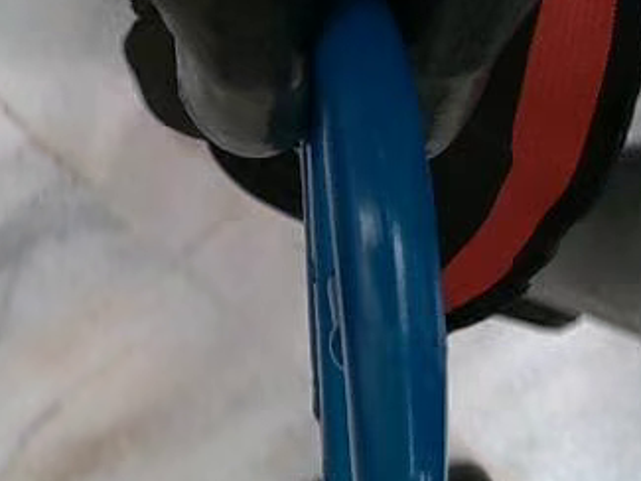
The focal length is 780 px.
Q1. Out of the spot at pixel x=229, y=389 and the spot at pixel x=411, y=274, which is closer in? Tell me briefly.
A1. Pretty sure it's the spot at pixel x=411, y=274.

Q2. how far away is the spot at pixel x=413, y=209 from the spot at pixel x=452, y=50
Roughly is fine. Tell me briefly.
A2. Straight line: 15 millimetres.

Q3. Give the depth of the spot at pixel x=421, y=192 relative to the camera. Roughly is fine. Tell me briefly.
A3. 68 millimetres.

